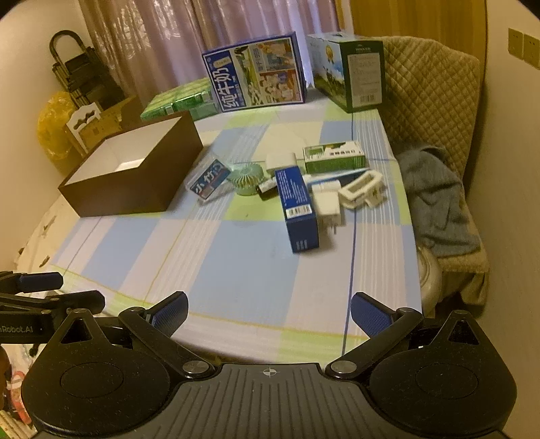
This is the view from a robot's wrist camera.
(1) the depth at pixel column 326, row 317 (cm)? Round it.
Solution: Around 28 cm
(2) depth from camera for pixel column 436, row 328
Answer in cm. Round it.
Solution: Around 7 cm
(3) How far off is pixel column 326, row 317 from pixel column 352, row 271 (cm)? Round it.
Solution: Around 7 cm
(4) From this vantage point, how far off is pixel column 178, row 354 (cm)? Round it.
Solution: Around 6 cm
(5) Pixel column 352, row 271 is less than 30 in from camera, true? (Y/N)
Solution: Y
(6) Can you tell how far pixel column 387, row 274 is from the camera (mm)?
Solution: Around 301 mm
